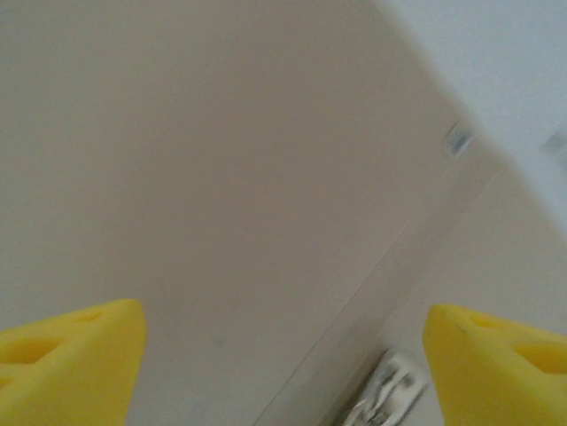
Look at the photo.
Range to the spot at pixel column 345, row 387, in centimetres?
15.0 centimetres, roughly.
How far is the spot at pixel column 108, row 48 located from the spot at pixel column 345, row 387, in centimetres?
Close to 16.0 centimetres.
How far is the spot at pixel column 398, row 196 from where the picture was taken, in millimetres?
152 millimetres, roughly.
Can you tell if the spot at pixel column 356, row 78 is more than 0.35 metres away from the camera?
no
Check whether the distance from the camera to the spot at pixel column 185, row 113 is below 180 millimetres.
yes
